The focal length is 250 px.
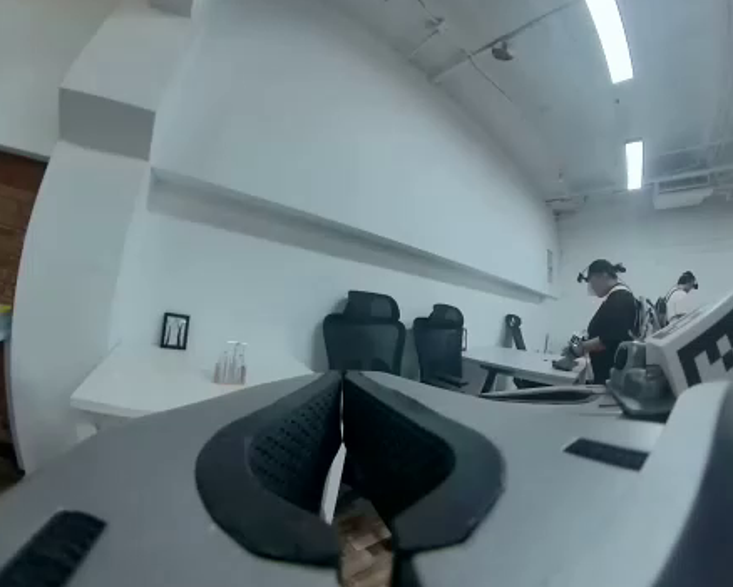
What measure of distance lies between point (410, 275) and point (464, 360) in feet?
2.73

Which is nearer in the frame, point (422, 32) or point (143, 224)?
point (143, 224)

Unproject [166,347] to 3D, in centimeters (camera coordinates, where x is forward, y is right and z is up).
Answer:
(88.2, -82.3, -25.7)

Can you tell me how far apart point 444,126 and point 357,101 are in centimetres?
98.1

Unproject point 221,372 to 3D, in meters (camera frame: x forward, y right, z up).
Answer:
(0.748, -0.462, -0.272)

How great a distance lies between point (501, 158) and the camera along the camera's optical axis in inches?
103.15

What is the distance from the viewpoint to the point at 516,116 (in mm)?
2106

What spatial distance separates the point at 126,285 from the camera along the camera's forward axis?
748mm

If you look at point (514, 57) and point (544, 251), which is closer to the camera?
point (514, 57)

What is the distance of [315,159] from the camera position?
1.14 metres

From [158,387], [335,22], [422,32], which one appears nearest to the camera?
[158,387]

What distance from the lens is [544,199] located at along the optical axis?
3757 mm

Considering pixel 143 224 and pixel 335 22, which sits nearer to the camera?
pixel 143 224

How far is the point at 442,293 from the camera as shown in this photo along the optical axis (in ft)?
6.85

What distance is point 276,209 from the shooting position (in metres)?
1.14

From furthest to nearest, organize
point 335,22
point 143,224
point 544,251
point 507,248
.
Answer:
point 544,251 > point 507,248 > point 335,22 > point 143,224

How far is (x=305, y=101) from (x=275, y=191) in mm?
572

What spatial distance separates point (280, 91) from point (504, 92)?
2.19 meters

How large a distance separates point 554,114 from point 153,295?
363.4cm

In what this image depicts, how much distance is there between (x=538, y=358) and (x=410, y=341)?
1.34 metres

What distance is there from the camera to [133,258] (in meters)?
0.77

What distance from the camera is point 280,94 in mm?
981

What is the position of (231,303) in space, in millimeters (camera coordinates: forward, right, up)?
(1090, -624, -63)
